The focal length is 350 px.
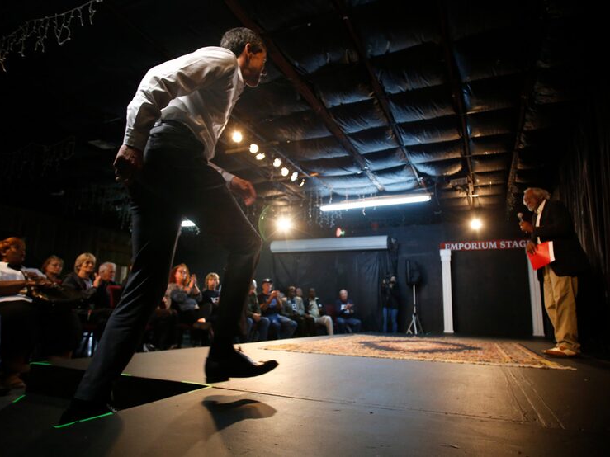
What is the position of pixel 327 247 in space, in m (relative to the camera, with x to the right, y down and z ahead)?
(0.63, 0.54, 9.83)

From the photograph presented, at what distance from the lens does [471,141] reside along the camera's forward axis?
507 cm

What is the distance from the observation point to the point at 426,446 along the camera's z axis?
2.35 ft

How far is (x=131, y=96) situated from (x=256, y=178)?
10.2 feet

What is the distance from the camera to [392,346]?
3.46 m

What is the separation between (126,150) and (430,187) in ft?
22.5

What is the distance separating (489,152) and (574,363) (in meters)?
3.81

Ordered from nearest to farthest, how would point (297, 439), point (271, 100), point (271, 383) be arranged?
point (297, 439) < point (271, 383) < point (271, 100)

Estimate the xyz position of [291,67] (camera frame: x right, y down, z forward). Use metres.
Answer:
(-0.13, -1.66, 3.64)

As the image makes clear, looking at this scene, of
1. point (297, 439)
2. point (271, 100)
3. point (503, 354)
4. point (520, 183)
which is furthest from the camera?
point (520, 183)

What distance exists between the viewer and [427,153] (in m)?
5.46

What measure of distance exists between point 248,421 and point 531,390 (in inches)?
42.3

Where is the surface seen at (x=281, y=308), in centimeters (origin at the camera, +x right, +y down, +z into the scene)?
(-44, 152, 676)

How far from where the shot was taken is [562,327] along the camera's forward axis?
2.83 meters

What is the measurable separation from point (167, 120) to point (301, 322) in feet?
20.8

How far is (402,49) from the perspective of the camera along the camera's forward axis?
11.1 ft

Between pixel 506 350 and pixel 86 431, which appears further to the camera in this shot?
pixel 506 350

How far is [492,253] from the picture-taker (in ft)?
27.8

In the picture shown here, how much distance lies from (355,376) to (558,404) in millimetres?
739

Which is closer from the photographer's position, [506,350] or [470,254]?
[506,350]

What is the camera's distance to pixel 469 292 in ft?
28.0

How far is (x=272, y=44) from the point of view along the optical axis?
333 centimetres

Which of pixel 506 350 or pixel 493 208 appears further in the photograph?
pixel 493 208
